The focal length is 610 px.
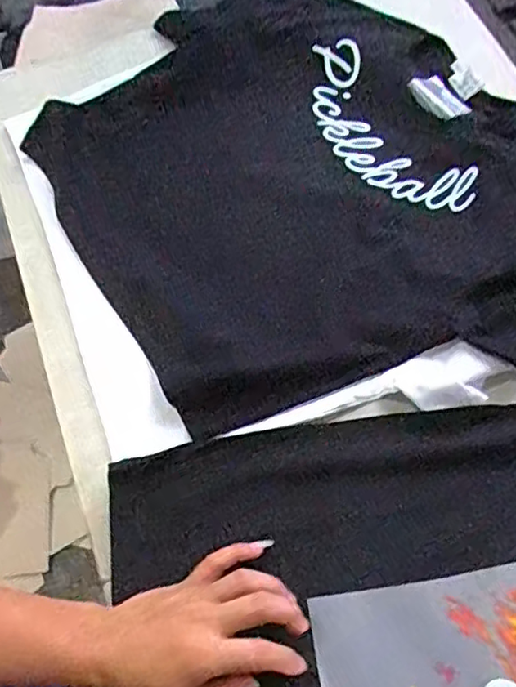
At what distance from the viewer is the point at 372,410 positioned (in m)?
0.538

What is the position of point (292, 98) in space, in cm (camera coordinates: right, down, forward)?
(4.0, -27.9, 70.9)

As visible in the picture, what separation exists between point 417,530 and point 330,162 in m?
0.399

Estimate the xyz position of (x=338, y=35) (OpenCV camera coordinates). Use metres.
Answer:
(0.094, -0.353, 0.716)

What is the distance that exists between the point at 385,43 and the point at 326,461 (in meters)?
0.495

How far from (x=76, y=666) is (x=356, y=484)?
0.839 ft

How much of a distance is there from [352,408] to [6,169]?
477mm

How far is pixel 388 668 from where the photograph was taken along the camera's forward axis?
44.6 cm

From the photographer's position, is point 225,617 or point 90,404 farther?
point 90,404

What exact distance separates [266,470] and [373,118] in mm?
416

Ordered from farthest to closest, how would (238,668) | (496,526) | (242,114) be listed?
(242,114), (496,526), (238,668)

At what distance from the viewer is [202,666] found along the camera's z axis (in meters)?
0.402

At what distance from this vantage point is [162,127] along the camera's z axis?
0.713 metres

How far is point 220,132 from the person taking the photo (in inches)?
27.51

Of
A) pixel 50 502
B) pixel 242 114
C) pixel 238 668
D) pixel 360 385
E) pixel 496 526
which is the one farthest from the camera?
pixel 50 502

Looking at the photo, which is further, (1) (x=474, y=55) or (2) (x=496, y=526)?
(1) (x=474, y=55)

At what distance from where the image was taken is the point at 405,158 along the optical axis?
26.21 inches

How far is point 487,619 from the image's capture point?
0.456 meters

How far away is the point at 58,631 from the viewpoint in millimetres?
387

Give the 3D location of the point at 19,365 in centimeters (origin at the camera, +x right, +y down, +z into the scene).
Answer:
(-57.4, 5.6, 148.7)

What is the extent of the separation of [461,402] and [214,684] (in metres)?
0.303

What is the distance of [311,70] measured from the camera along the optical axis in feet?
2.367

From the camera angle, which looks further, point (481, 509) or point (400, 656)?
point (481, 509)
